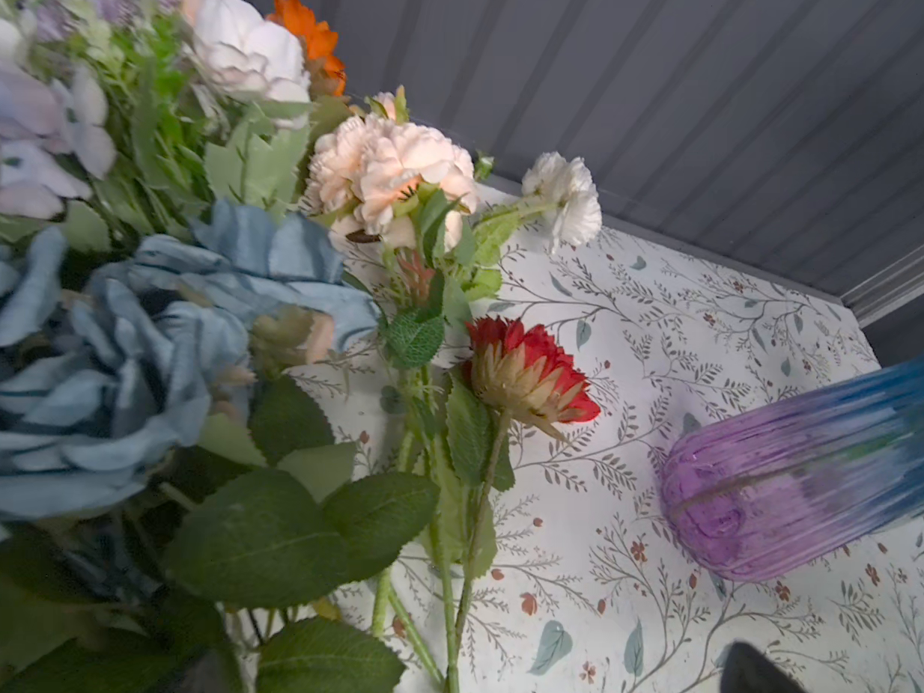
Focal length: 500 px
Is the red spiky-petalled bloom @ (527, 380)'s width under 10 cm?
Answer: yes
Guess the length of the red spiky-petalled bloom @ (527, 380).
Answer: 8.4 cm
